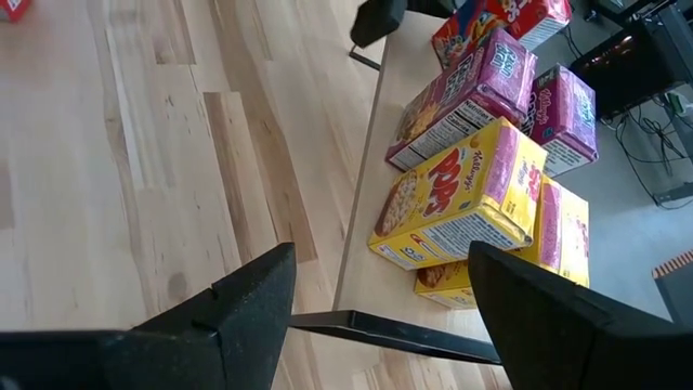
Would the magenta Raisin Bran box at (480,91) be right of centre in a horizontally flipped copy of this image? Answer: No.
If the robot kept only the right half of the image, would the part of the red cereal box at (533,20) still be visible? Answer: Yes.
